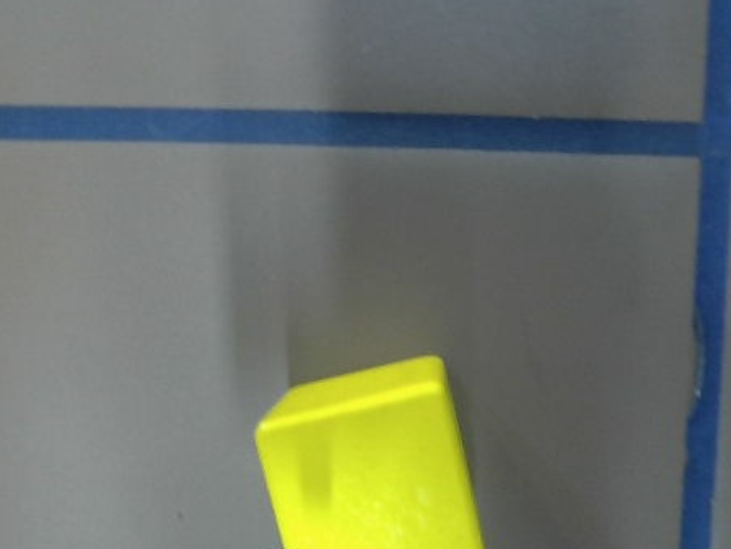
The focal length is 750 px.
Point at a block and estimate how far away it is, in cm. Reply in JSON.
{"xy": [372, 479], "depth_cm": 18.5}
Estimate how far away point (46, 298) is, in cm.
22.6
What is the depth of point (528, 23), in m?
0.219
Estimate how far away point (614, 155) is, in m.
0.223
